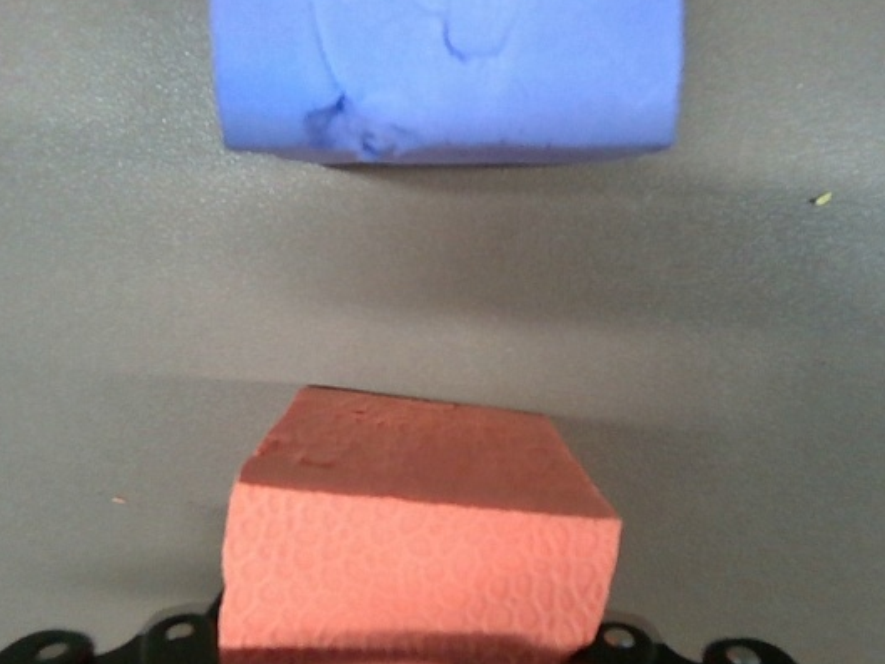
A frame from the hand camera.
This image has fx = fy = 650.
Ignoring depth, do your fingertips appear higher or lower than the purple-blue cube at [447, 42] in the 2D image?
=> The fingertips are lower in the 2D image.
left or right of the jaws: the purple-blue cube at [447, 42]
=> From what I can see, right.
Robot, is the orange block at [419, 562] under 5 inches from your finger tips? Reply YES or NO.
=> YES
